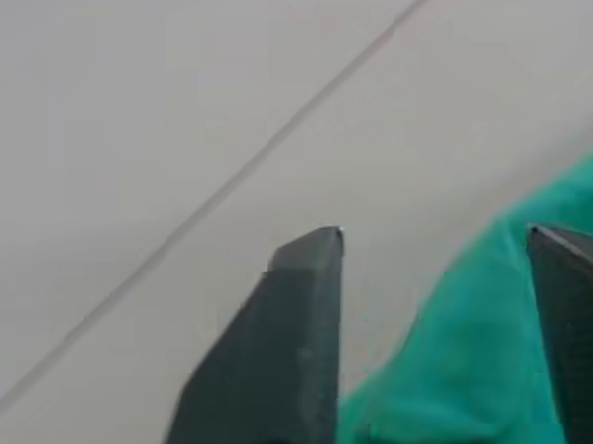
What's the distance to the surface at x=587, y=256 from the camera position? About 2.9 inches.
How far is the surface at x=184, y=428 from where the picture was taken? About 2.5 inches from the camera.
Relative to the camera, is the surface at x=348, y=54 nearer than the surface at x=305, y=245? Reply YES or NO. NO.
Find the distance between the surface at x=288, y=307 and the camera. 2.8 inches from the camera.
For this image, determine the depth of the surface at x=239, y=187. I'd say 8.8 inches.
How long would a straight line from the surface at x=239, y=187 to the surface at x=184, y=428 be? My estimate is 6.5 inches.
